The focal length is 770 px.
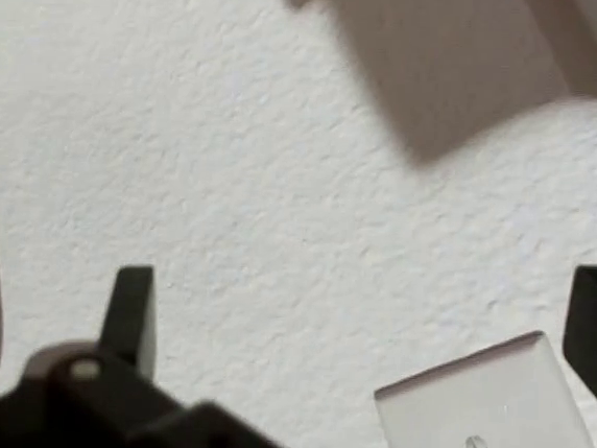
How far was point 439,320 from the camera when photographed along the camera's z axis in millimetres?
289

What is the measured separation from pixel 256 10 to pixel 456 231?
147mm

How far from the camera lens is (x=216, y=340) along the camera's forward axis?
1.161 feet

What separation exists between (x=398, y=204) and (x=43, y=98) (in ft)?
0.855

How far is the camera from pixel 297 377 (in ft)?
1.063

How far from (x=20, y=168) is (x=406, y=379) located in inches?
11.56

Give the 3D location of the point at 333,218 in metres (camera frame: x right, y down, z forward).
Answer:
(0.014, -0.002, 0.321)

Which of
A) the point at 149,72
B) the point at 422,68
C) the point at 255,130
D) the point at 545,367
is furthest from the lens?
the point at 149,72

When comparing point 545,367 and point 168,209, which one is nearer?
point 545,367

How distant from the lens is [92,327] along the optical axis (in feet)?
1.341

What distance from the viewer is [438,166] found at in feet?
0.969

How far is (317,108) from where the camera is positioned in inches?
13.05

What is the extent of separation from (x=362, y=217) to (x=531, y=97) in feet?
0.256

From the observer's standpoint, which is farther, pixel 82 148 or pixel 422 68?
pixel 82 148

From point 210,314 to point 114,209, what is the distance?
0.303 ft

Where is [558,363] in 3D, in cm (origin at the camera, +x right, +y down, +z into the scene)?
(8.4, 4.6, 26.2)

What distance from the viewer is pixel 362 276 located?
31.1cm

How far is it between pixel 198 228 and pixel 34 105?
0.556 ft

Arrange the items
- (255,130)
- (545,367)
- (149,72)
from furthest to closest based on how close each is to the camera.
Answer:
1. (149,72)
2. (255,130)
3. (545,367)

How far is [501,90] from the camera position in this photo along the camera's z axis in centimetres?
28.4

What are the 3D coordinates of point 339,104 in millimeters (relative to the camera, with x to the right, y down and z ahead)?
(17, -50, 325)

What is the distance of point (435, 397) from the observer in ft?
0.934

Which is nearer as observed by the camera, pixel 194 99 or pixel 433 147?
pixel 433 147
